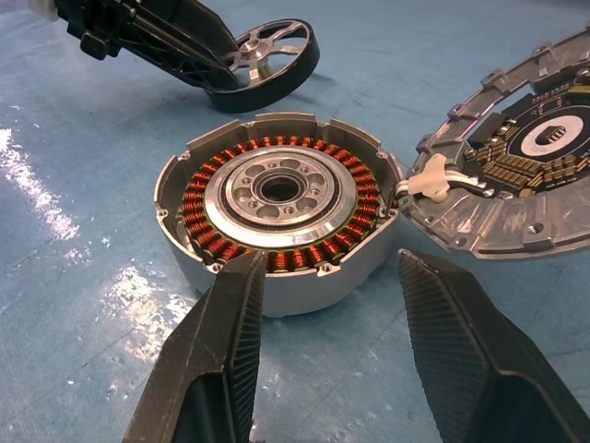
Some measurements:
Is point 296,104 at less than 200 millimetres from the camera? Yes or no?
No
In three-dimensional space, how far apart are point 531,273 and point 432,271?
About 90 millimetres
What is the direct line distance between point 326,377 and point 300,233?
About 51 millimetres
Need depth of point 432,271 from the camera.
About 85 millimetres
how much deeper in the frame is point 64,220 than point 531,273
About 38 millimetres
